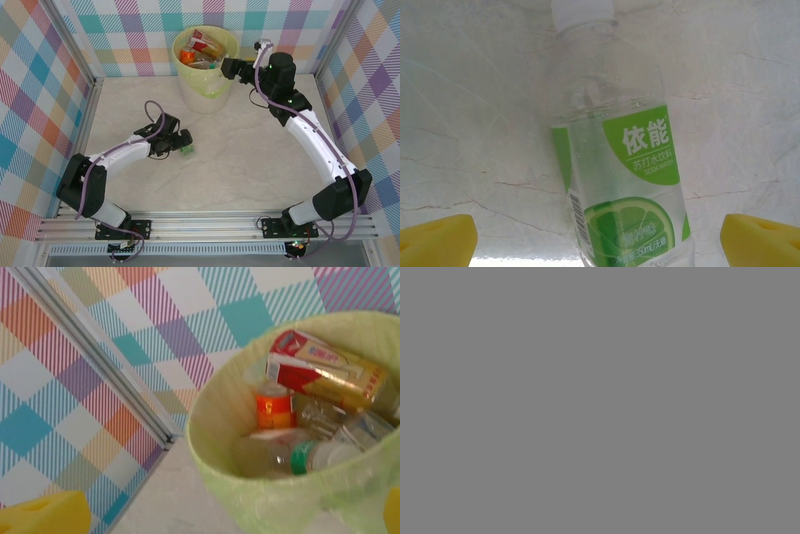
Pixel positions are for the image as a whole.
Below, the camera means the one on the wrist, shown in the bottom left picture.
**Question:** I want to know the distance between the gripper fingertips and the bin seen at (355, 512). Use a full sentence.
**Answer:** The bin seen at (355, 512) sits 18.1 cm from the gripper's fingertips.

